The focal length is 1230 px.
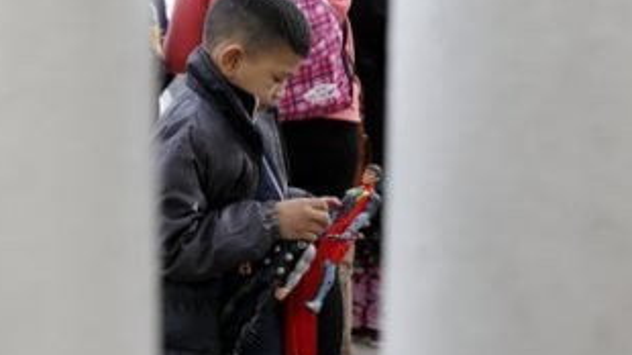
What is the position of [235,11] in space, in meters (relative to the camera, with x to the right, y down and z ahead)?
(-0.18, -0.37, 2.79)

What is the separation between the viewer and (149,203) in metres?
0.99

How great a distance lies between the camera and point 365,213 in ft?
9.98

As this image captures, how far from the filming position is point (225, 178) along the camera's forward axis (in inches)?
109

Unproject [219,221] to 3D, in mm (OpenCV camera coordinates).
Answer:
(-213, 96, 2690)

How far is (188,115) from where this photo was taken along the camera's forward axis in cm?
276

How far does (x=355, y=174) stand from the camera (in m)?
4.39

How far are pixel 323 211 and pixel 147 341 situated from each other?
1766 millimetres

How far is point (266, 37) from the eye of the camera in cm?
277

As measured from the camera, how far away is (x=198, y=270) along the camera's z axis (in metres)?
2.66

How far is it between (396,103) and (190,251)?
148 cm

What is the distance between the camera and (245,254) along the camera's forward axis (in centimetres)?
268

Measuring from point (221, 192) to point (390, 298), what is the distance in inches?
62.0

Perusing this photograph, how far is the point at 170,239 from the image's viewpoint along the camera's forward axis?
266 cm

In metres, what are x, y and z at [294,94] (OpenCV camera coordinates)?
(-0.07, -0.28, 4.13)
